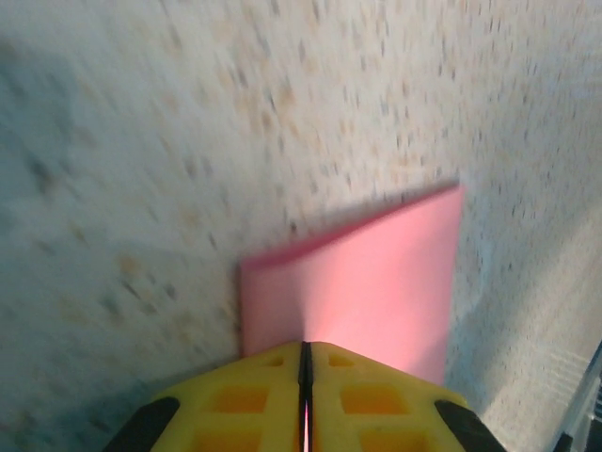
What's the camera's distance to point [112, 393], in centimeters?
6.5
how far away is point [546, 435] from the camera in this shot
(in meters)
0.377
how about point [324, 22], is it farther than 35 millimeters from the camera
yes
